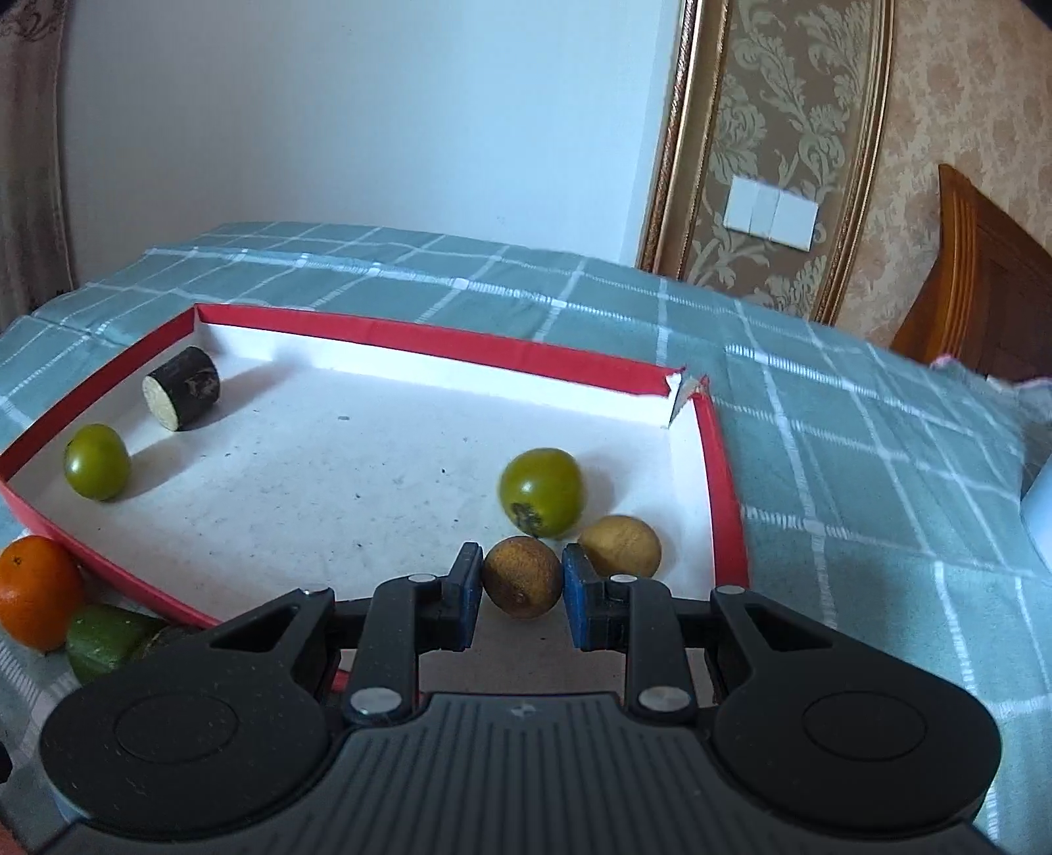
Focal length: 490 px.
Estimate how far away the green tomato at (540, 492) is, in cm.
18.0
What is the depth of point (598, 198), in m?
0.751
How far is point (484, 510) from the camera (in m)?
0.203
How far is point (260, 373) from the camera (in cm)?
26.4
